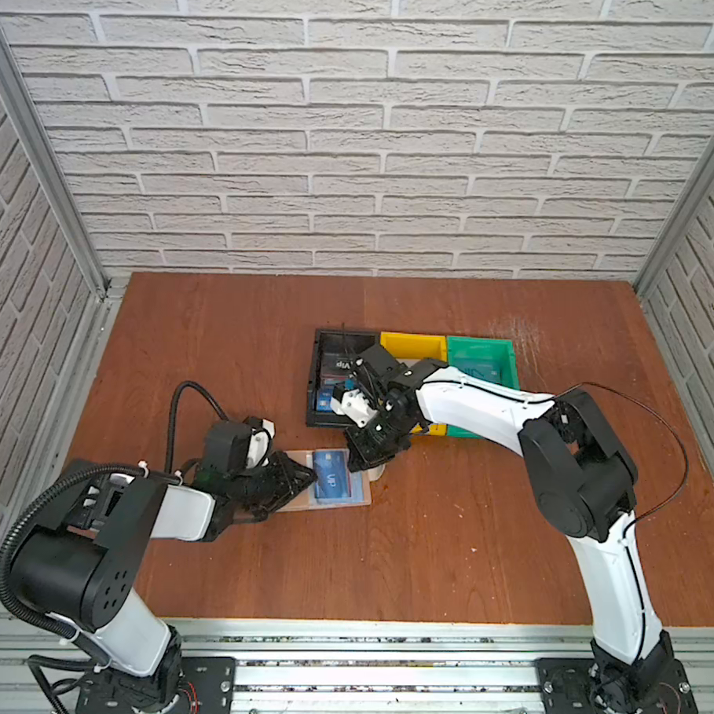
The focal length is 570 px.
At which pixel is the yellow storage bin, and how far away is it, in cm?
(426, 346), 104.3 cm
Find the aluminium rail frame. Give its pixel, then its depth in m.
(26, 671), 0.690 m
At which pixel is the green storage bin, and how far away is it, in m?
(489, 357), 1.186 m
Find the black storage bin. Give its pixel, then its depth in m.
(334, 353), 1.096 m
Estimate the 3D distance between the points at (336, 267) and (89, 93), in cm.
56.7
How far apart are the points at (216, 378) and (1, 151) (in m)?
0.516
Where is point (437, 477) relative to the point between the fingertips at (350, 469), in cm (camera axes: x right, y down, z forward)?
14.6, 1.6, 0.7
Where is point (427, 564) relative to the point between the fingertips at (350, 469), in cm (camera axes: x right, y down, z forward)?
11.7, 12.5, -9.0
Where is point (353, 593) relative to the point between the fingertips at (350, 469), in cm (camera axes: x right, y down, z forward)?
0.4, 15.7, -11.7
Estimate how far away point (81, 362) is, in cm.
113.6
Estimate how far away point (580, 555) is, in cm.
62.4
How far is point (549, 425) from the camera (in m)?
0.569
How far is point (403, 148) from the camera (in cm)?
104.0
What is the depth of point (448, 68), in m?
0.930
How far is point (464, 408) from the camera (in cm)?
67.2
